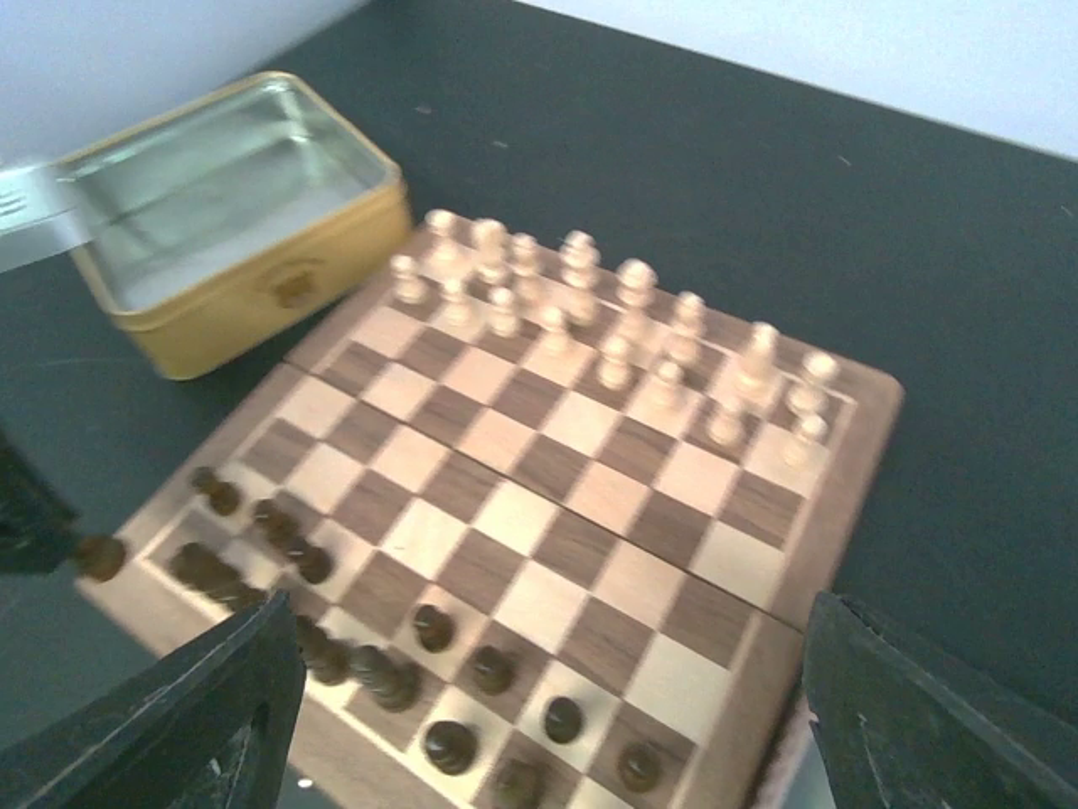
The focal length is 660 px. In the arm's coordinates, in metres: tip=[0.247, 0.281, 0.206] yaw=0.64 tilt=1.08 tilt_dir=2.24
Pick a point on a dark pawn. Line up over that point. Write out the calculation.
Dark pawn: at (450, 745)
Where the gripper would land: (574, 782)
Offset right in the image ≈ -0.040 m
Offset up in the image ≈ 0.007 m
Image right, in the arm's axes = (cos(yaw), sin(yaw)) = (cos(0.64), sin(0.64)) = (0.802, 0.597)
Image up, in the arm's axes = (-sin(yaw), cos(yaw)) = (-0.597, 0.802)
Move = offset right × image right + offset up × image up = -0.040 × (0.802, 0.597) + 0.007 × (-0.597, 0.802) = (-0.036, -0.018) m
Target = tip + move = (0.247, 0.281) + (-0.036, -0.018) = (0.211, 0.263) m
Distance to move = √((-0.036)² + (-0.018)²) = 0.040 m
Lined up to begin with (within 0.02 m)? 0.040 ≥ 0.02, so no
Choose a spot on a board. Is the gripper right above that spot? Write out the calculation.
Board: at (645, 563)
Where the gripper would land: (574, 782)
Offset right in the image ≈ 0.032 m
Offset up in the image ≈ 0.082 m
Image right, in the arm's axes = (cos(yaw), sin(yaw)) = (cos(0.64), sin(0.64)) = (0.802, 0.597)
Image up, in the arm's axes = (-sin(yaw), cos(yaw)) = (-0.597, 0.802)
Move = offset right × image right + offset up × image up = 0.032 × (0.802, 0.597) + 0.082 × (-0.597, 0.802) = (-0.023, 0.085) m
Target = tip + move = (0.247, 0.281) + (-0.023, 0.085) = (0.224, 0.366) m
Distance to move = √((-0.023)² + 0.085²) = 0.088 m
Lined up (within 0.02 m)? 0.088 ≥ 0.02, so no
